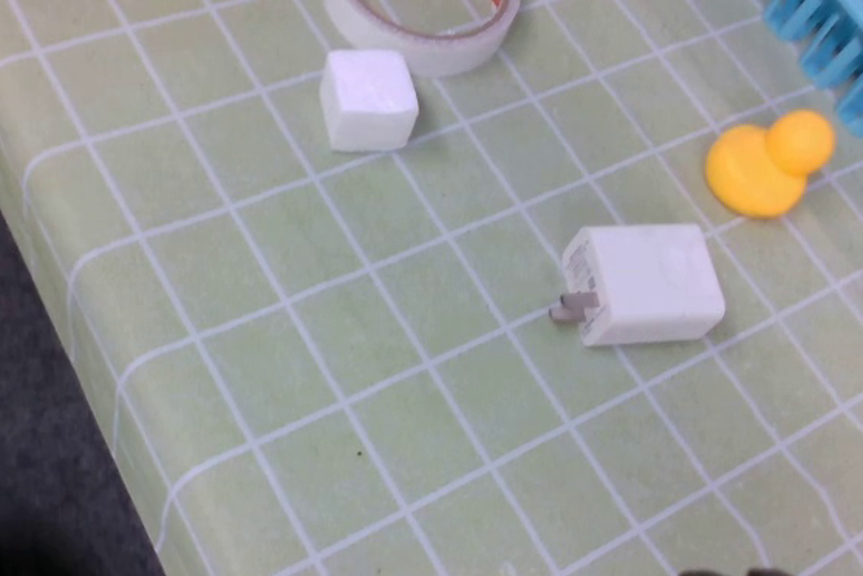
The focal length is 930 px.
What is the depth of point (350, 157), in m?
0.40
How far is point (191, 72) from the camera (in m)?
0.40
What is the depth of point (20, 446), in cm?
84.0
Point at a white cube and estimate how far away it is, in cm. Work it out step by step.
Location: (368, 99)
Edge pixels: (369, 50), (369, 150)
Apparent span = 150 − 50 = 100 px
True span ≈ 4.0 cm
Depth = focal length × true span / apparent span = 930 × 4.0 / 100 = 37.2 cm
